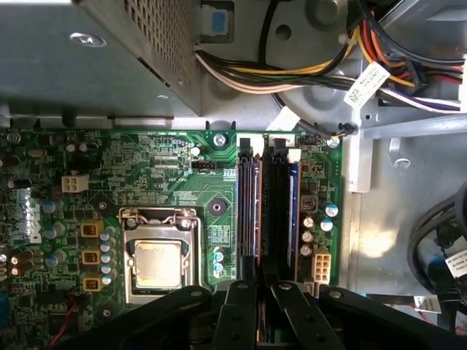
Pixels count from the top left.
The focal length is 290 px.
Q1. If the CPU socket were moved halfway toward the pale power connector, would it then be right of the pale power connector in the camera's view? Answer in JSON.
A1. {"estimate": "no"}

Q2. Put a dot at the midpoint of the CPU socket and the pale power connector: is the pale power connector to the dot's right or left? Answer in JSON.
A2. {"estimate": "right"}

